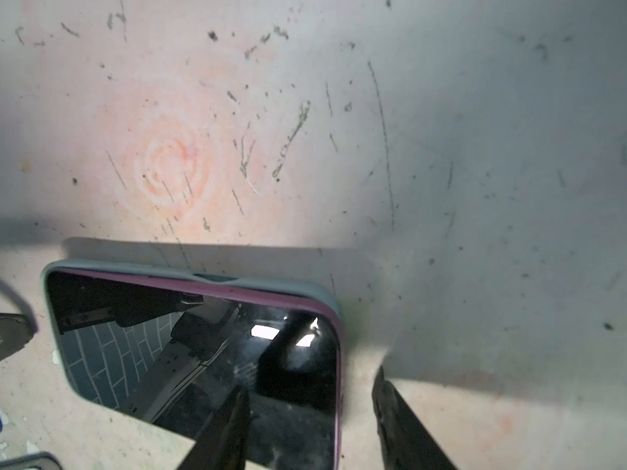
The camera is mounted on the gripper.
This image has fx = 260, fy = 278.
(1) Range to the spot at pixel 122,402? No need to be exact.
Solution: 14 centimetres.
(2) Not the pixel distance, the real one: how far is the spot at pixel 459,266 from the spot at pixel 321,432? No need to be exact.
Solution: 8 centimetres.
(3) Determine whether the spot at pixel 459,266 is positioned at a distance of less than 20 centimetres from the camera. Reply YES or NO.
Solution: YES.
